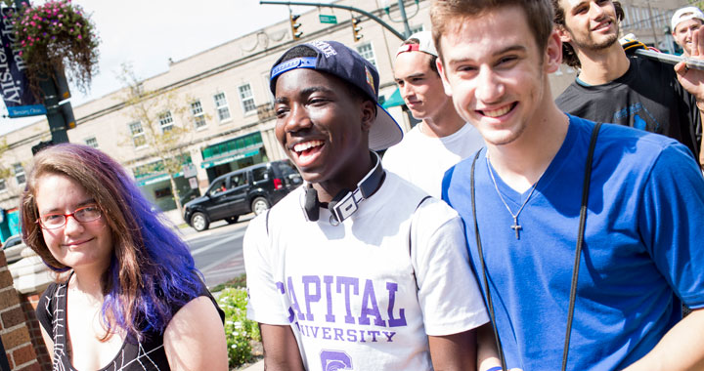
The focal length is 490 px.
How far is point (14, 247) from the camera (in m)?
5.406
